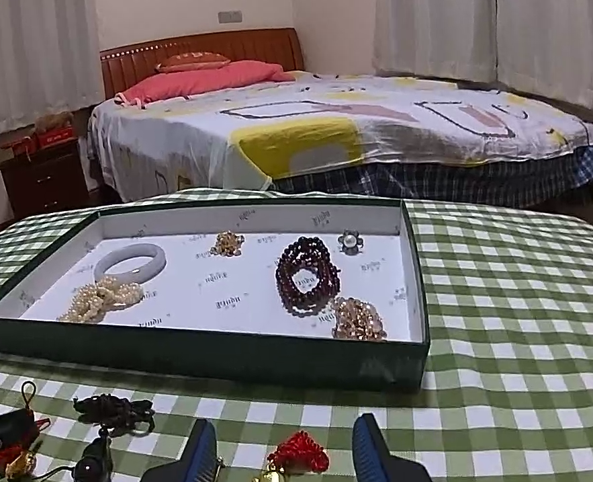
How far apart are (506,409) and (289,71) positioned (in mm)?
2771

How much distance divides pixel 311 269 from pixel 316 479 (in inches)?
7.52

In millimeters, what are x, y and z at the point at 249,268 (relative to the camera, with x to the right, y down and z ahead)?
(-39, 23, 341)

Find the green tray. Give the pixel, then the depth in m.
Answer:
(201, 352), 0.216 m

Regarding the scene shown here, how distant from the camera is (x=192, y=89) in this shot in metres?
2.002

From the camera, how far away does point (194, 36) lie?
2408 millimetres

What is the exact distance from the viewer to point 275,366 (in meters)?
0.211

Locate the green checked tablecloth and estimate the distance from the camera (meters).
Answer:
(563, 406), 0.184 meters

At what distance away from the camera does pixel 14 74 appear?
184.2cm

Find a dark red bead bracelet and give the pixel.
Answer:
(305, 273)

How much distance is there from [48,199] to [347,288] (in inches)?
85.07

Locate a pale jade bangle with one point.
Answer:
(129, 263)

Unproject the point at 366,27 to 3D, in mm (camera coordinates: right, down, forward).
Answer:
(414, -1296, 2214)

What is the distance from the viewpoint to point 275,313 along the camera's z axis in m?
0.281

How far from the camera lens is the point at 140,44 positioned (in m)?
2.256

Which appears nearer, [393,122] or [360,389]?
[360,389]

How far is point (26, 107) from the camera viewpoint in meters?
1.957

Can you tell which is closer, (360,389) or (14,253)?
(360,389)

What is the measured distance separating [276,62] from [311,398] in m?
2.886

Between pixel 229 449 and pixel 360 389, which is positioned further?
pixel 360 389

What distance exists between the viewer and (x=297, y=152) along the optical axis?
633 millimetres
